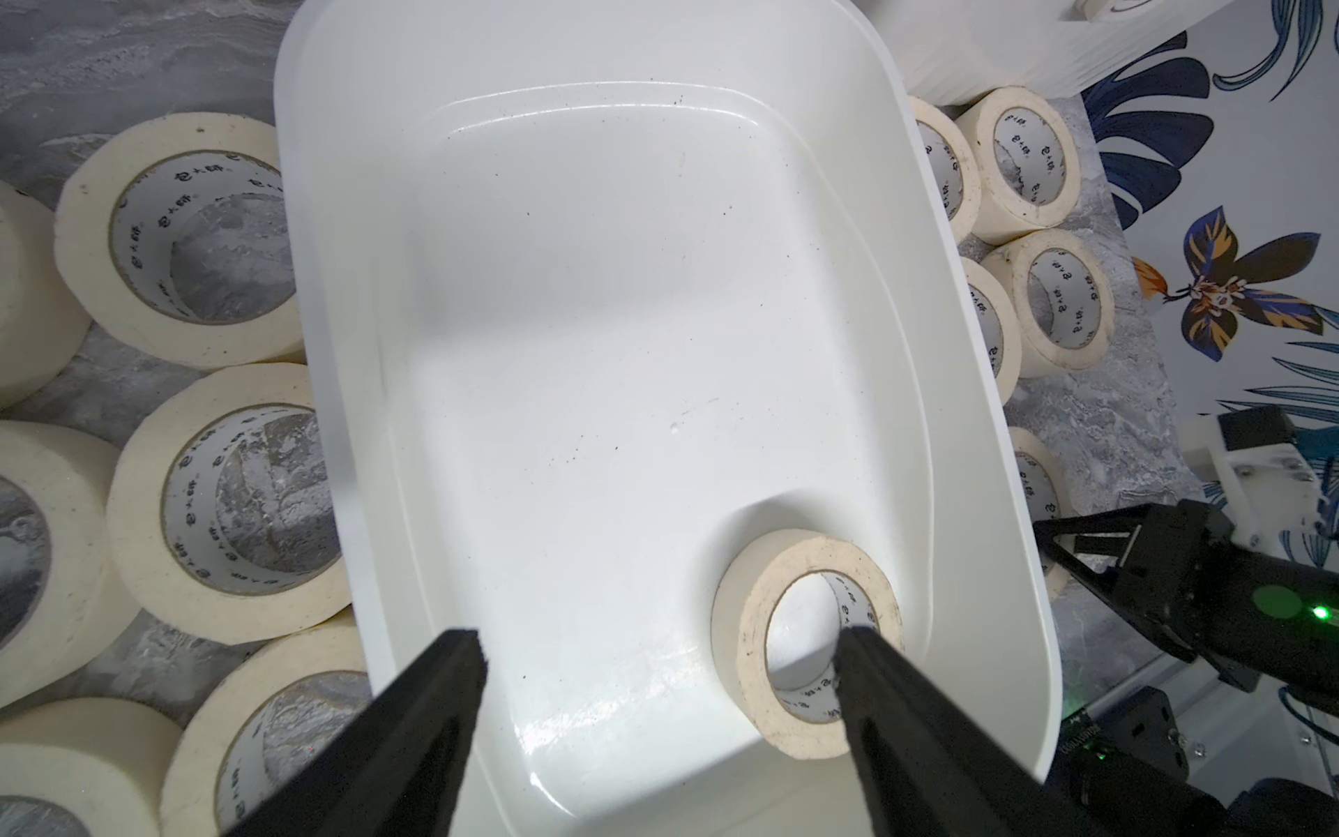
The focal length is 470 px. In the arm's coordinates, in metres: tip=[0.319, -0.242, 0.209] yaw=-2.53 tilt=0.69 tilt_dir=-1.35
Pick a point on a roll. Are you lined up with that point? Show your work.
Roll: pixel (183, 161)
Spot straight below the gripper: (563, 537)
Gap right in the picture ≈ -0.185 m
Gap up in the picture ≈ 0.173 m
Picture right, in the arm's axes = (cos(yaw), sin(yaw)) = (cos(-2.53), sin(-2.53)) = (-0.819, -0.574)
Picture up, in the arm's axes = (-sin(yaw), cos(yaw)) = (0.574, -0.819)
Move = gap right * picture right + gap up * picture up = -0.185 * (-0.819, -0.574) + 0.173 * (0.574, -0.819) = (0.251, -0.035) m
Target = tip + move = (0.319, -0.242) + (0.251, -0.035) = (0.570, -0.277) m
Length of the move = sqrt(0.251^2 + (-0.035)^2) = 0.253 m
Lined up (within 0.02 m)? 0.253 >= 0.02, so no
